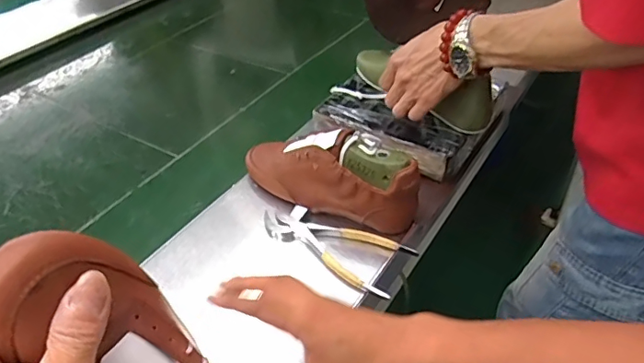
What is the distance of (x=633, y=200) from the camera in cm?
53.5

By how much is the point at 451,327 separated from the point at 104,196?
577 mm

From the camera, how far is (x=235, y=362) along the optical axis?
59.5 centimetres

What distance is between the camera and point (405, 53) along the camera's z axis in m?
0.65

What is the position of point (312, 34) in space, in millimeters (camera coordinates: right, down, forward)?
(-31, -469, 1637)

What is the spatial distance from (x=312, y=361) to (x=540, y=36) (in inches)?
14.10

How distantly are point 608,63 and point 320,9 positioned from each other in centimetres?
121.9

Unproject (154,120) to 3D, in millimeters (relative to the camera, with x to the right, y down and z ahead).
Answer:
(-298, -109, 909)

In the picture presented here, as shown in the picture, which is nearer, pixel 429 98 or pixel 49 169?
pixel 429 98

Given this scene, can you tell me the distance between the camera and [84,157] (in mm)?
846

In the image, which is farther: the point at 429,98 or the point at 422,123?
the point at 422,123

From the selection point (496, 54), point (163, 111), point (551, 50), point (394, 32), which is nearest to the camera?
point (551, 50)

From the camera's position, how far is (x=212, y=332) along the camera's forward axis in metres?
0.60

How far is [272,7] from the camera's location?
166.3 centimetres

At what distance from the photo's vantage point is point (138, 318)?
0.976 feet

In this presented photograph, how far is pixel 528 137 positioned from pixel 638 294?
3.281 feet

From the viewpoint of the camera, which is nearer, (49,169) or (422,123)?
(422,123)

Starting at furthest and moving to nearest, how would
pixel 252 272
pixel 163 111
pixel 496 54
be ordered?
1. pixel 163 111
2. pixel 252 272
3. pixel 496 54

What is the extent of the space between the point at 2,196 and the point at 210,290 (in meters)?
0.42

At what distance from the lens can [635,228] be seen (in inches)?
21.80

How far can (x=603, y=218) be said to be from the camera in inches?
23.31

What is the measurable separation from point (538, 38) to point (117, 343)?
0.44 meters

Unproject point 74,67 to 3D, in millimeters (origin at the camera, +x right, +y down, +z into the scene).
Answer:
(-531, -244, 1101)
